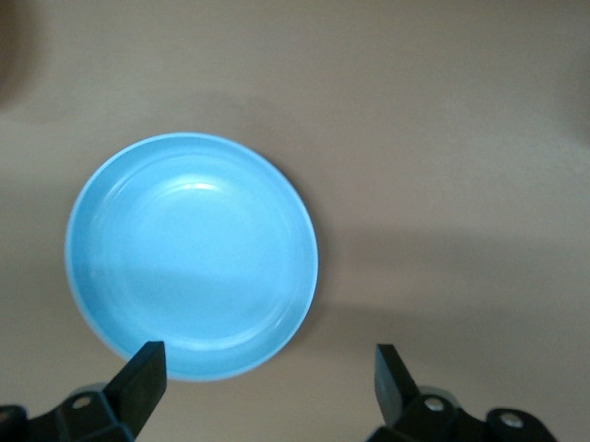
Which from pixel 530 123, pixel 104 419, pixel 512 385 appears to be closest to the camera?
pixel 104 419

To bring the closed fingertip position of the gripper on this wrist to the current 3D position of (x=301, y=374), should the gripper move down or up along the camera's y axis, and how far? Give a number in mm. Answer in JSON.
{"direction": "down", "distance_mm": 74}

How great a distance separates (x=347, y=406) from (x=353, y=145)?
0.23m

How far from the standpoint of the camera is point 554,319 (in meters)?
0.30

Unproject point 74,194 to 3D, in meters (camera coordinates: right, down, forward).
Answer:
(-0.188, -0.023, 0.298)

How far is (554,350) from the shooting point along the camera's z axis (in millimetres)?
303

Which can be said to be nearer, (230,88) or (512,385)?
(230,88)

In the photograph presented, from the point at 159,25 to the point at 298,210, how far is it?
18.2 centimetres

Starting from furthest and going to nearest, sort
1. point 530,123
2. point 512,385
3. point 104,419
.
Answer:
point 512,385 > point 530,123 > point 104,419

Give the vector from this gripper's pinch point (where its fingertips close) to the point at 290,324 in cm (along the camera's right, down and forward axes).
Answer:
(0.6, 2.2, 12.3)

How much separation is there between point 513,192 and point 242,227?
22.1cm

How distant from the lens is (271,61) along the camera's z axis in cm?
27.8

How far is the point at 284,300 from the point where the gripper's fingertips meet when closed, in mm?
127

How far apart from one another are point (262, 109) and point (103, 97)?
0.13 meters

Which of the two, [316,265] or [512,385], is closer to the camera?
[316,265]

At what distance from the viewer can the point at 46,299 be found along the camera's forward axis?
0.31 meters

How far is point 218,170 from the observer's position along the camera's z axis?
0.28 m

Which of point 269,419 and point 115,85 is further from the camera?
point 269,419

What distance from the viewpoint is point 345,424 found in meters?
0.32

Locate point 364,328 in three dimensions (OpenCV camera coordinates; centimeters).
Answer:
(5.8, 9.1, 30.6)

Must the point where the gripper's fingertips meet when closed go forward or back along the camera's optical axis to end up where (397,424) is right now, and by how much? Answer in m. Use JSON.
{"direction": "back", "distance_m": 0.069}

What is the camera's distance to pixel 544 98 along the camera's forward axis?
27.6 cm

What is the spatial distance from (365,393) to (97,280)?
249 millimetres

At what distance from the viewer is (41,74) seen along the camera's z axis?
0.28 m

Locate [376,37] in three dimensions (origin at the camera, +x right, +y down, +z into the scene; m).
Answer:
(0.061, -0.143, 0.274)

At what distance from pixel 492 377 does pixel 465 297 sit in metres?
0.08

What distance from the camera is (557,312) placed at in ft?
0.98
